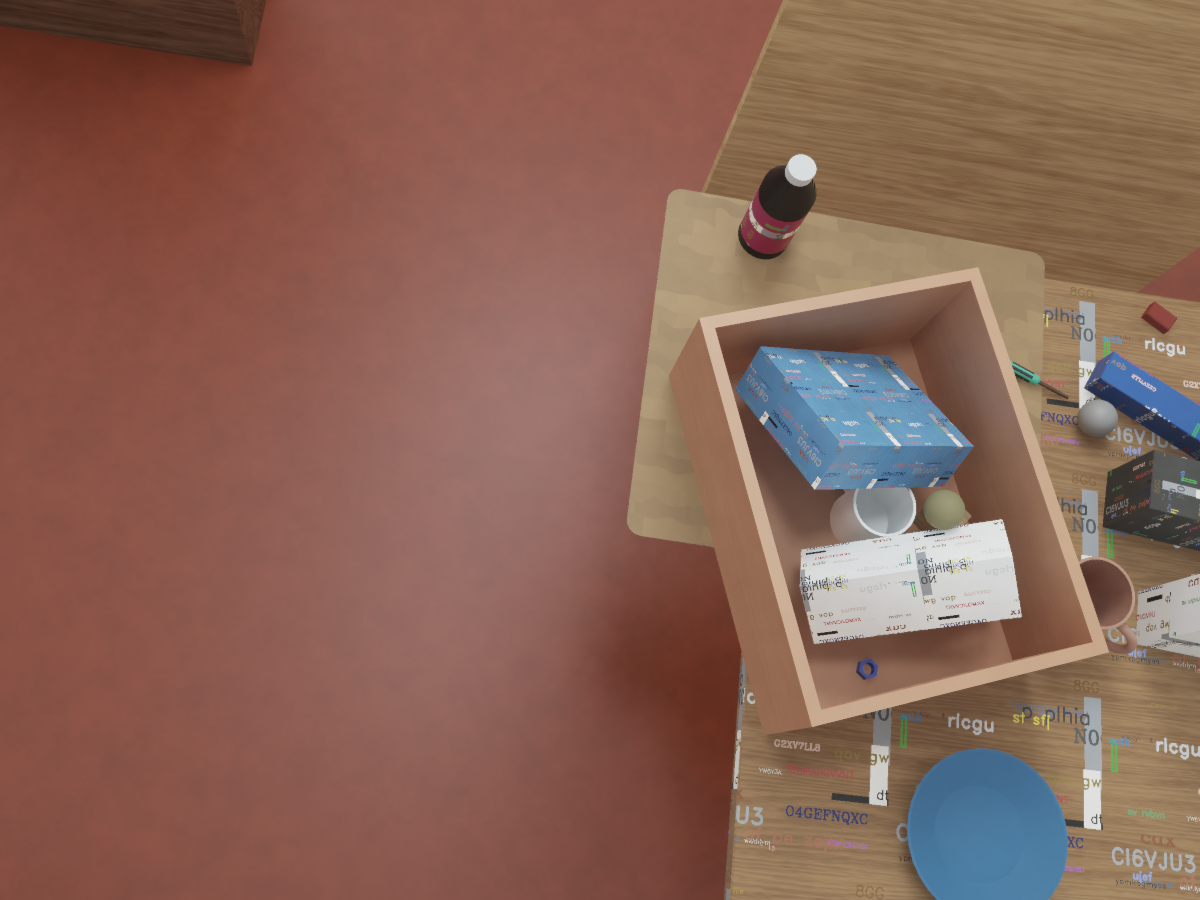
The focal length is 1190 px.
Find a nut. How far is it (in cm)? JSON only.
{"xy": [871, 665], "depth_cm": 125.6}
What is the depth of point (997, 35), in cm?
148.1
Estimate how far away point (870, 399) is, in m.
1.209
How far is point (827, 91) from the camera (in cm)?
163.0
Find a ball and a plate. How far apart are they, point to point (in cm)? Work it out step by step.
Ball: at (944, 509), depth ≈ 116.4 cm
Plate: at (987, 829), depth ≈ 123.0 cm
Offset across the image ≈ 33.9 cm
Depth offset = 123.0 - 116.4 = 6.6 cm
Distance = √(offset across the image² + depth offset²) = √(33.9² + 6.6²) = 34.5 cm
